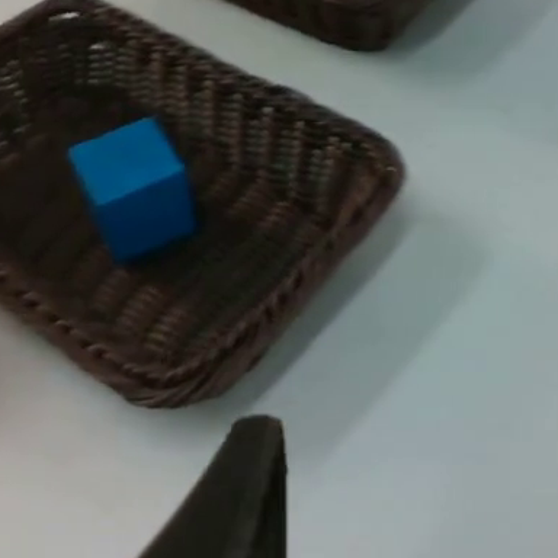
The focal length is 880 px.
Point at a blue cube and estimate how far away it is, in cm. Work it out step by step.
Location: (131, 173)
Opposite edges: (114, 131), (161, 247)
Span in pixels = √((161 - 114)² + (247 - 131)²) = 125 px
Physical span ≈ 6.9 cm
Depth = focal length · physical span / span in pixels = 880 · 6.9 / 125 = 48.6 cm
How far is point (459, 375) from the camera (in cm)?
44.6
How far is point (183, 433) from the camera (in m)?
0.43
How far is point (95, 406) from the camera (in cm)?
44.7
